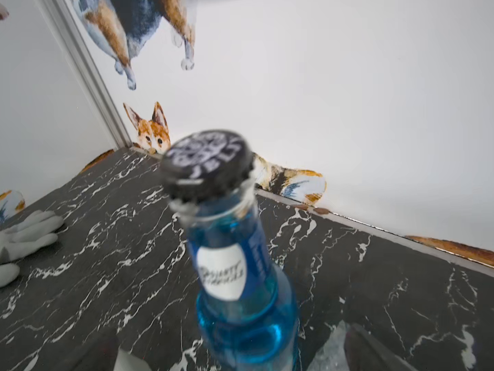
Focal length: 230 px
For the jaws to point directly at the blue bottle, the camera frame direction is up.
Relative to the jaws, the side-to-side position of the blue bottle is 0.5 cm to the right.
